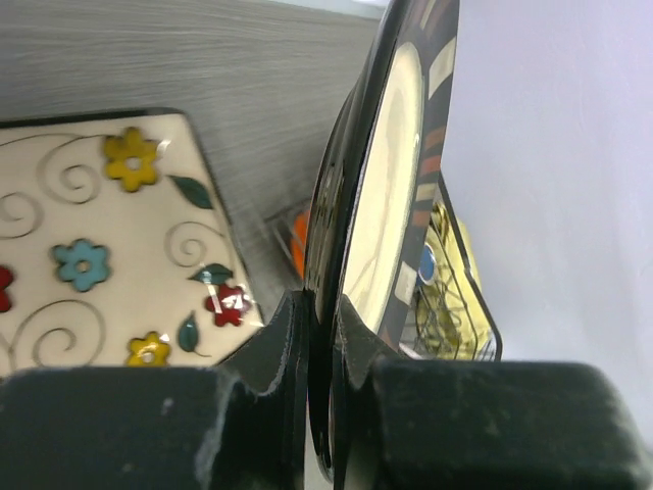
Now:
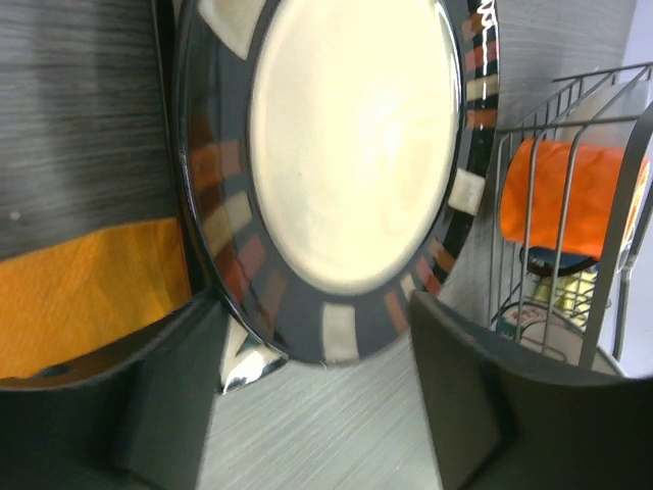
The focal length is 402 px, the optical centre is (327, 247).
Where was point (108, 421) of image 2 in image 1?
on the gripper
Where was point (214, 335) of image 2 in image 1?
on the gripper
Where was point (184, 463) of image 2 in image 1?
on the gripper
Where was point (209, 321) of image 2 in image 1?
on the gripper
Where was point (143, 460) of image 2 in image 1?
on the gripper
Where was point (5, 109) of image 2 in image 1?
out of view
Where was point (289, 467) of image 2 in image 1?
out of view
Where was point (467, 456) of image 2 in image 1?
on the gripper
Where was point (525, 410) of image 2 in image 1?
on the gripper
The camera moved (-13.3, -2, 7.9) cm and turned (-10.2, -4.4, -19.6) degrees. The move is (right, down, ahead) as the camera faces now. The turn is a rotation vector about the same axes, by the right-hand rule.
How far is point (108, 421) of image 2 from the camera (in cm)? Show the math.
In image 1: it moves with the camera, so can't triangulate
Depth by eye ~ 6.2 cm
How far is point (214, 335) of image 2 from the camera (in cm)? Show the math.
In image 1: it moves with the camera, so can't triangulate
Depth by eye ~ 12.3 cm
